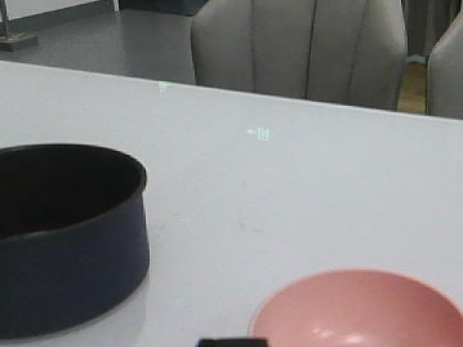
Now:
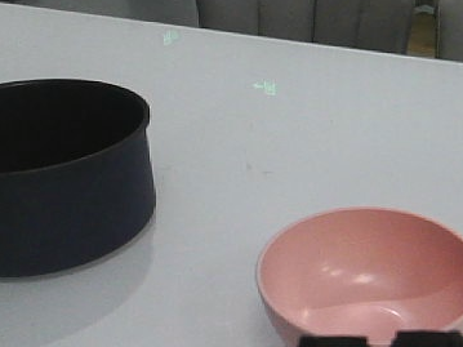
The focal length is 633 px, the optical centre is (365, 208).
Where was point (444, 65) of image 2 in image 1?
[433, 121]
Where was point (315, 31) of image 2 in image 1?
[308, 87]
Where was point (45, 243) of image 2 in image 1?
[41, 305]
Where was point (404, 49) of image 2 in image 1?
[395, 104]
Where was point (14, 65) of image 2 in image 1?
[13, 122]
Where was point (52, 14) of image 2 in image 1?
[51, 72]
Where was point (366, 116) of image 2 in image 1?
[358, 173]
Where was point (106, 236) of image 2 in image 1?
[100, 298]
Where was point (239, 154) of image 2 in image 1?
[233, 211]
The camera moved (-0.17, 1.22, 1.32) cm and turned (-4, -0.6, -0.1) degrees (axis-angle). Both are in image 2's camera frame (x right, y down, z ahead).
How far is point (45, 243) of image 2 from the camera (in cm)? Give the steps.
Match in image 1: (41, 305)
Lens distortion: small
Corrected for the turn = (41, 305) rotated by (4, 0.6, 0.1) degrees = (52, 259)
Disparity in y = 259 − 243 = 16 px
Pixels from centre = 259 − 208 = 51 px
Depth = (focal length × move down − pixels from centre × move ahead) ÷ disparity = (633 × 1.22 − 51 × 1.32) ÷ 16 = (772.26 − 67.32) ÷ 16 = 704.94 ÷ 16 = 44.1 cm
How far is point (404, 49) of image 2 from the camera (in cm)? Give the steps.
Match in image 1: (395, 104)
Lens distortion: small
Corrected for the turn = (395, 104) rotated by (4, 0.6, 0.1) degrees = (402, 58)
Disparity in y = 58 − 49 = 9 px, too small to triangulate
Estimated depth ≈ 128.6 cm
